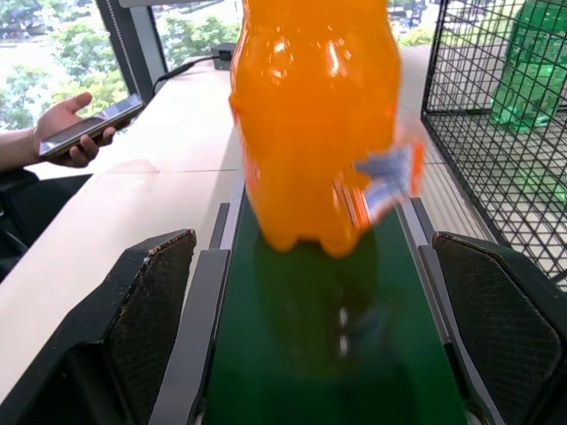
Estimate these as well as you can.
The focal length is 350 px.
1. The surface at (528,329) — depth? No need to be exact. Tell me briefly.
Around 6 centimeters.
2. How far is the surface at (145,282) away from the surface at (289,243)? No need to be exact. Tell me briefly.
It comes to 9 centimeters.
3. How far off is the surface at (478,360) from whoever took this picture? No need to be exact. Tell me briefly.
Roughly 8 centimeters from the viewpoint.
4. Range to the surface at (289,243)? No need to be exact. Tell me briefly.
The depth is 15 centimeters.
